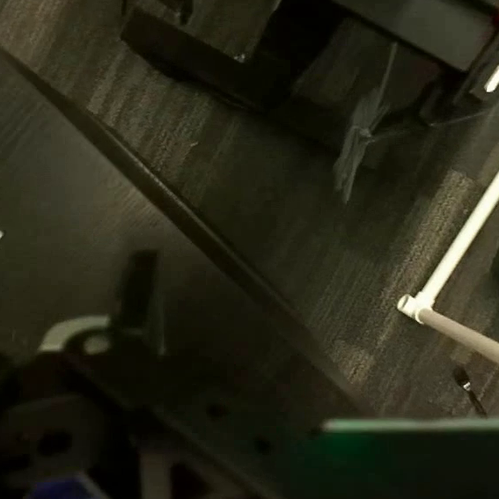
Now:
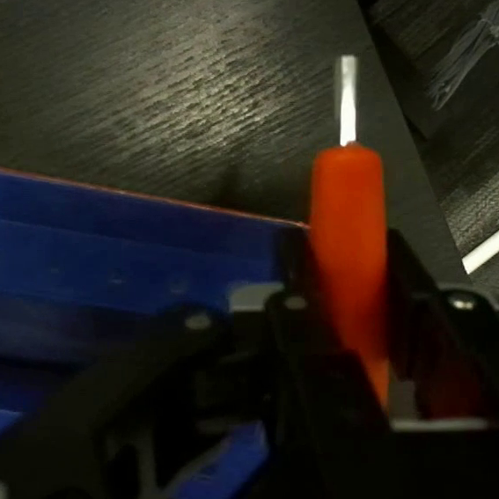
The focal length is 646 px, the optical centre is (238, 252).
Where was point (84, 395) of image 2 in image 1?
on the gripper
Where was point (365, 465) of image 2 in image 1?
on the gripper
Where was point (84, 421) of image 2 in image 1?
on the gripper
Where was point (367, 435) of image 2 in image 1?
on the gripper
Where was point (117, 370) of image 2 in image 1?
on the gripper
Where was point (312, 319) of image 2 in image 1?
on the gripper
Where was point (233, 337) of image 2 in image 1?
on the gripper
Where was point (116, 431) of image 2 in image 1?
on the gripper
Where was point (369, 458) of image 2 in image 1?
on the gripper
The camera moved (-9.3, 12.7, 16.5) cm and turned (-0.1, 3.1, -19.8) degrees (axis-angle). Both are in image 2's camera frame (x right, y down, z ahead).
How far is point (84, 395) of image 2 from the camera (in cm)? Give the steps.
Match in image 1: it moves with the camera, so can't triangulate
Depth by eye ≈ 10.1 cm
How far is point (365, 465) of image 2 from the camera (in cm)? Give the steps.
Match in image 1: it moves with the camera, so can't triangulate
Depth by eye ≈ 7.9 cm
